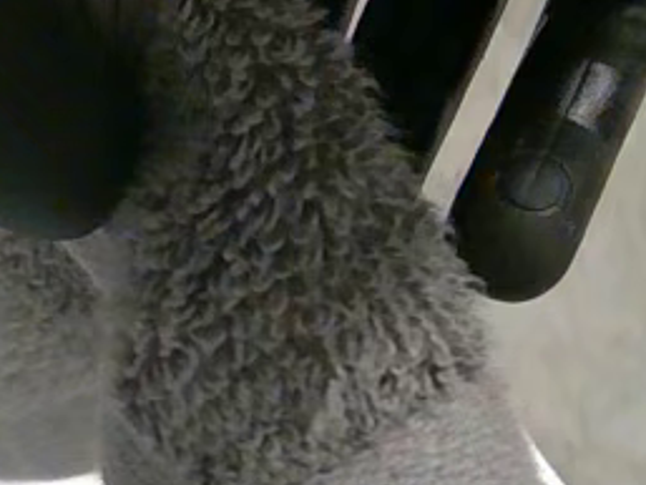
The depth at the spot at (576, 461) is 70.4 centimeters.
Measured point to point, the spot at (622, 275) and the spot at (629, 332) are 3.9 centimeters apart.
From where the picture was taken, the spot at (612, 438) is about 69.1 centimeters away.
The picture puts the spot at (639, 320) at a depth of 67.3 centimeters.
